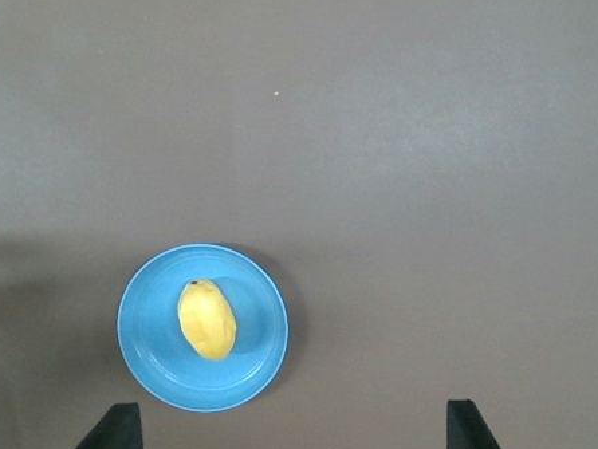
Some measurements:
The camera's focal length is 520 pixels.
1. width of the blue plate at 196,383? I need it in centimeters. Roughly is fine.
approx. 19cm
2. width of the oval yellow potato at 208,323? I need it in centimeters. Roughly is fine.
approx. 5cm
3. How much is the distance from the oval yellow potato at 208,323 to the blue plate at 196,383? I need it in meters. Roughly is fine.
approx. 0.11m
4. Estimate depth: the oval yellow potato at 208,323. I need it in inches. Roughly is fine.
approx. 21in
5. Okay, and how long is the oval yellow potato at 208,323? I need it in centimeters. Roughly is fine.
approx. 9cm
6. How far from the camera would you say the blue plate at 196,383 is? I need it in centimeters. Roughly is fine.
approx. 61cm
